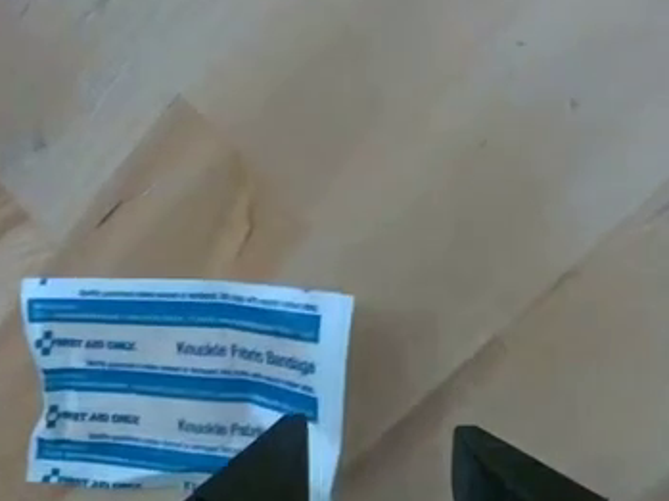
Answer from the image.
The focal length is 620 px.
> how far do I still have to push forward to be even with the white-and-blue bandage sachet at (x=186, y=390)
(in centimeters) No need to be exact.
Only counting the approach direction, the white-and-blue bandage sachet at (x=186, y=390) is forward of the fingertip plane by 4 cm.
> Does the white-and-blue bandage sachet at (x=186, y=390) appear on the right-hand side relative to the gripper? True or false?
False.
